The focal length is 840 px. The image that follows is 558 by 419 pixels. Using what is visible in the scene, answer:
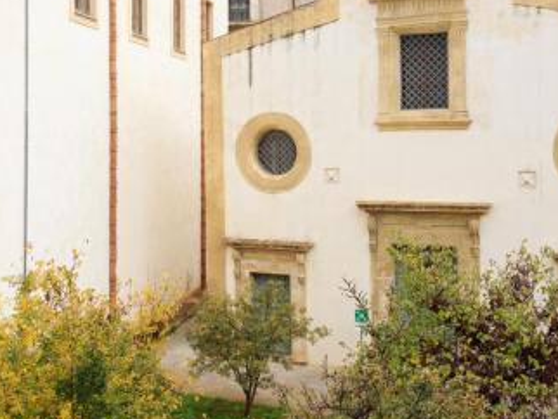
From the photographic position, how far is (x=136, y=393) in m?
7.63

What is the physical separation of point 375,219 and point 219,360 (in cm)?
384

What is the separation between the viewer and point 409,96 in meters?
14.5

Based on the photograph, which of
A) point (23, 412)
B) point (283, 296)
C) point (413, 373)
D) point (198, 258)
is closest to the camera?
point (23, 412)

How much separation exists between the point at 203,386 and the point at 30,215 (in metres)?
4.27

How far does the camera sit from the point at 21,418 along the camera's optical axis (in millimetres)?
6685

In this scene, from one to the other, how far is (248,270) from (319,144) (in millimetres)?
2715

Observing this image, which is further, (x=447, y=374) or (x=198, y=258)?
(x=198, y=258)

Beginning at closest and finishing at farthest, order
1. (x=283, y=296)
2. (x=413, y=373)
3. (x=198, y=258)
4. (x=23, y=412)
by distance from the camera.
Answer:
(x=23, y=412)
(x=413, y=373)
(x=283, y=296)
(x=198, y=258)

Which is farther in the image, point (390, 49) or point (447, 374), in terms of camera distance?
point (390, 49)

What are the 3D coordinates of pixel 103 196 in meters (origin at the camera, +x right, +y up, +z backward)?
(-3.27, 0.24, -15.53)

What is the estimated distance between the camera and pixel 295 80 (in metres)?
15.0

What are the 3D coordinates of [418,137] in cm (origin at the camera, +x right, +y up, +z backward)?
(233, 121, -1430)

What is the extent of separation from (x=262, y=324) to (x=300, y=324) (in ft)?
2.39

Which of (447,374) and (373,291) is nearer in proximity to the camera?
(447,374)

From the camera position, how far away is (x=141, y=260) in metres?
17.5

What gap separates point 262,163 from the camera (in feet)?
51.2

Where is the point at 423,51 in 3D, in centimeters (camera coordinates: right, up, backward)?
(244, 268, -1433)

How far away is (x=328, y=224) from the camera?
15044 millimetres

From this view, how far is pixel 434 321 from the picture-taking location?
921 cm

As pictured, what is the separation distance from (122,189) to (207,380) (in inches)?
161

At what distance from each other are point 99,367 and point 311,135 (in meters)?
8.62

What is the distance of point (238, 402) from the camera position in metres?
13.8
